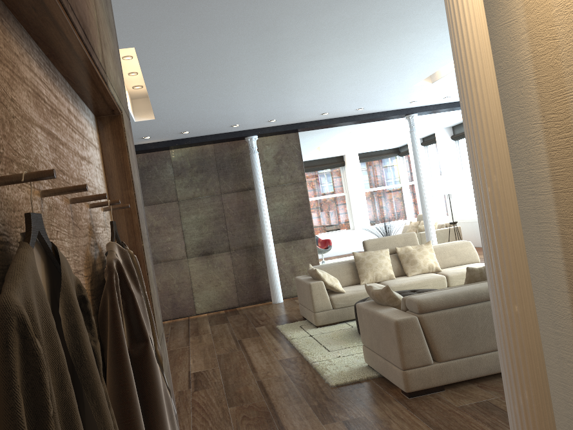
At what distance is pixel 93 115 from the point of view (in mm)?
2240

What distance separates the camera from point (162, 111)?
280 inches

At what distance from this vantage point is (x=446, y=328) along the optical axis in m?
4.24

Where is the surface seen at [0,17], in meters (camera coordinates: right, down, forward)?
(-0.55, -0.38, 1.10)

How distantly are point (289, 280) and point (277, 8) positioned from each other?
21.3ft

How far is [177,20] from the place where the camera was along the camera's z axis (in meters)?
4.15

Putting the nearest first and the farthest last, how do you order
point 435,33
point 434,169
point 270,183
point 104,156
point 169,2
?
point 104,156
point 169,2
point 435,33
point 270,183
point 434,169

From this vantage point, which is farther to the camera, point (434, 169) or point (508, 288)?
point (434, 169)

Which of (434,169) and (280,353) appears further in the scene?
(434,169)

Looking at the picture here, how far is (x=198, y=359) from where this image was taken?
21.4 feet

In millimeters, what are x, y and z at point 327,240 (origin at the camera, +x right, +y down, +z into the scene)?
(1135, 710, 15763)

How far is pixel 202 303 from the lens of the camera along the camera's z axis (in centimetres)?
988

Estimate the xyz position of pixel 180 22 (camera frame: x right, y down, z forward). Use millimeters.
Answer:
(-779, -1420, 4198)

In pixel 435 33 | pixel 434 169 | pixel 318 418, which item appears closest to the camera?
pixel 318 418

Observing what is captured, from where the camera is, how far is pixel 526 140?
105 inches

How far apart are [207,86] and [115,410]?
16.9ft

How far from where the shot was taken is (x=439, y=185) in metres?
12.3

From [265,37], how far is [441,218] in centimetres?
1203

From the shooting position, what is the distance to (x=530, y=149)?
2639 mm

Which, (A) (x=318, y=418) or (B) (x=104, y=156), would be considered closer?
(B) (x=104, y=156)

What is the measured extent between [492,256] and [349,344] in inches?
148

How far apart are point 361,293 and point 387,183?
1120 cm

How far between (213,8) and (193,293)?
21.5 ft
